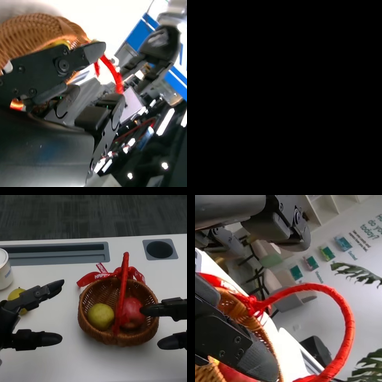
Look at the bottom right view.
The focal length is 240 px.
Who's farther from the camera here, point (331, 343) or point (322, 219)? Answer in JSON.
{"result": "point (322, 219)"}
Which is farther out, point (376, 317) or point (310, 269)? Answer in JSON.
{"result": "point (310, 269)"}
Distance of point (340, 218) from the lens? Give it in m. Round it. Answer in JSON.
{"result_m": 4.0}
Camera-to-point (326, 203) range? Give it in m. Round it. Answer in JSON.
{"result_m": 4.1}
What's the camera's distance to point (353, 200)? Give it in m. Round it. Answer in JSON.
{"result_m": 4.1}
